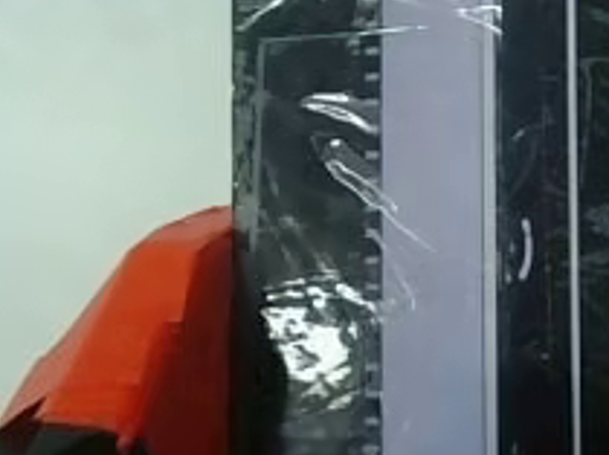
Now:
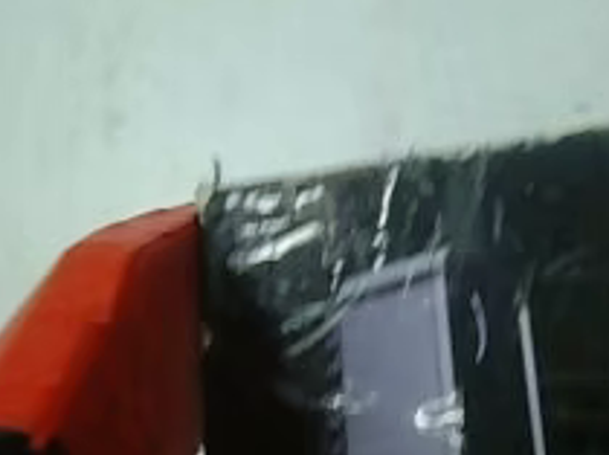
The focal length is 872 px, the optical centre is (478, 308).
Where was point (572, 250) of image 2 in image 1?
moved
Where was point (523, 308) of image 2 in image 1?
moved
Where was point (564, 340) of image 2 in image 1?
moved
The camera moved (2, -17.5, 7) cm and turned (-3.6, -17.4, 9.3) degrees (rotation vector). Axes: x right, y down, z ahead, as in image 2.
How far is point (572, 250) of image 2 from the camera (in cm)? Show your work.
Same point in image 1: it moved, so can't triangulate
Depth by eye ≈ 10.2 cm
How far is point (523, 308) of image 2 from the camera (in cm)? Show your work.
Same point in image 1: it moved, so can't triangulate
Depth by eye ≈ 10.1 cm
